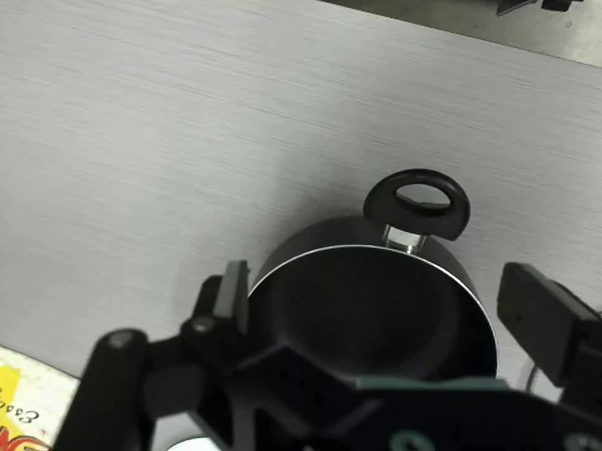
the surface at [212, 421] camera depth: 11.3 cm
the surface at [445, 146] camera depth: 45.0 cm
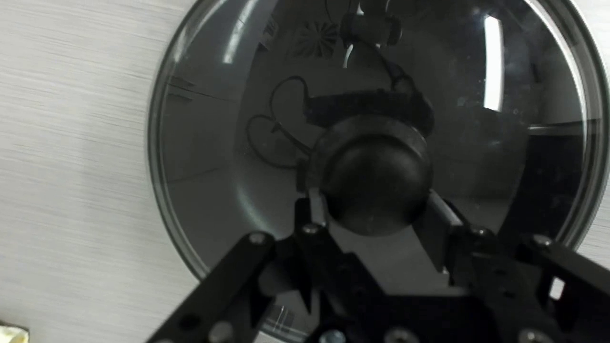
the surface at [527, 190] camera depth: 20.5 cm
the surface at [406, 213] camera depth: 15.6 cm
